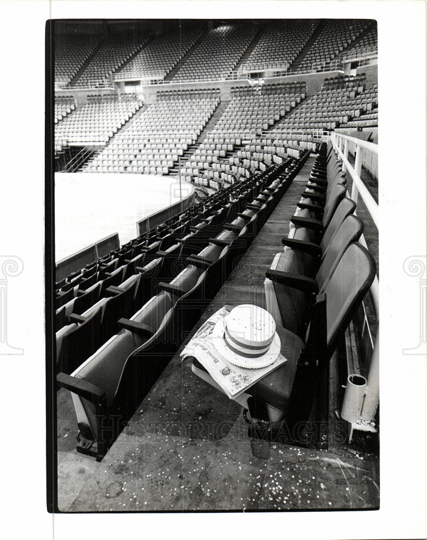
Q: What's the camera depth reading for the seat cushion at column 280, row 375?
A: 1.9 metres.
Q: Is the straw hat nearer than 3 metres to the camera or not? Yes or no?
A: Yes.
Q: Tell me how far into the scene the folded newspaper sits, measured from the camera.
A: 1.9 metres.
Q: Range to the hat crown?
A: 1.9 metres.
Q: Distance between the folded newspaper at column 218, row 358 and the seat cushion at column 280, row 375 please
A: 0.3 metres.
